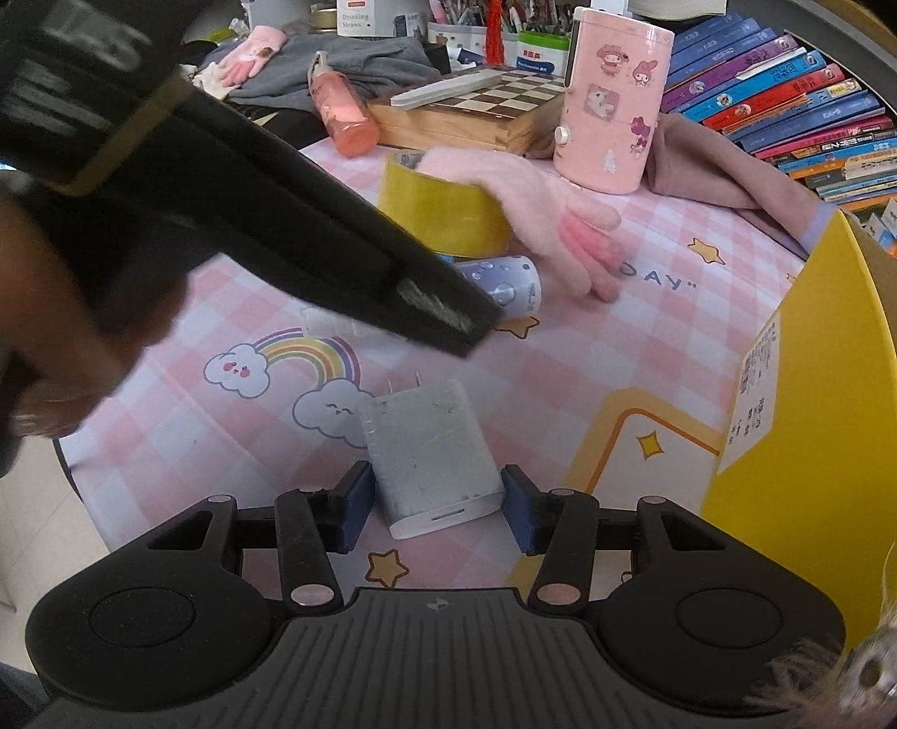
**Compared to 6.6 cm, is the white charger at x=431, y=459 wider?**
no

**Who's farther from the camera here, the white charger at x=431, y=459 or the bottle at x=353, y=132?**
the bottle

